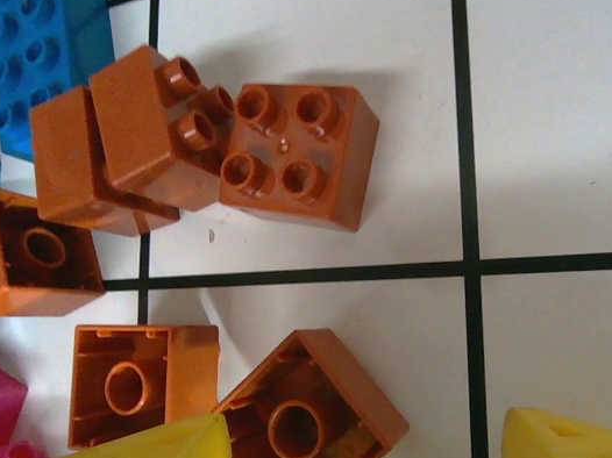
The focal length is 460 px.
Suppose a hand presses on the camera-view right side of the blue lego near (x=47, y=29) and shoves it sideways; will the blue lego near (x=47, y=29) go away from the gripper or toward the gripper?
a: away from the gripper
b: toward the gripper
a
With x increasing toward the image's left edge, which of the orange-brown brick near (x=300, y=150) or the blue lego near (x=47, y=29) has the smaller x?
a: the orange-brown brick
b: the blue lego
a
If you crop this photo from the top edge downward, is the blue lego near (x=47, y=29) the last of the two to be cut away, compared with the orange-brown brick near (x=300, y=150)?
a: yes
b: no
b
